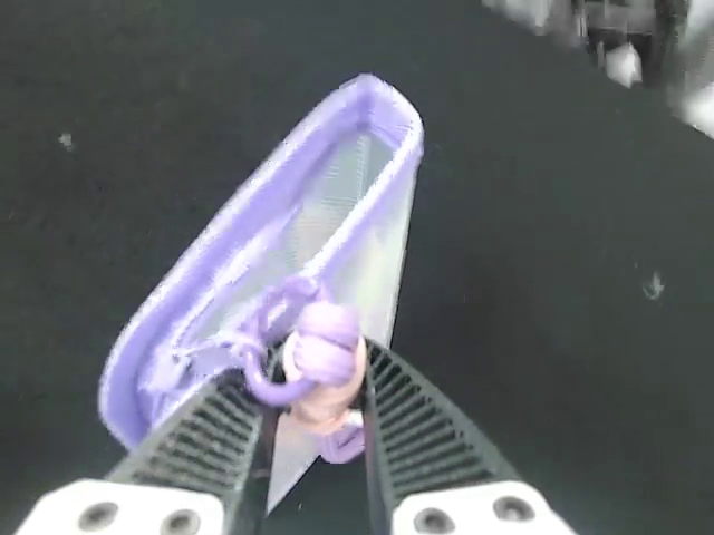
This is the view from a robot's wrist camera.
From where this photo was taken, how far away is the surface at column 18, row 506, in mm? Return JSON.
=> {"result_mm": 275}
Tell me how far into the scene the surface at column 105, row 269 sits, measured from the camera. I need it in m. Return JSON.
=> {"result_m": 0.324}
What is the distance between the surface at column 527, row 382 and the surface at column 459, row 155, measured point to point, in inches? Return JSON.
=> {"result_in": 7.3}
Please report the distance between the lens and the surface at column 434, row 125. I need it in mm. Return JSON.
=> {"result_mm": 412}
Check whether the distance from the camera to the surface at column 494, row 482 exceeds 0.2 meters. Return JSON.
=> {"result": false}
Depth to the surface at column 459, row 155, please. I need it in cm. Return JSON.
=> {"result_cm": 41.0}
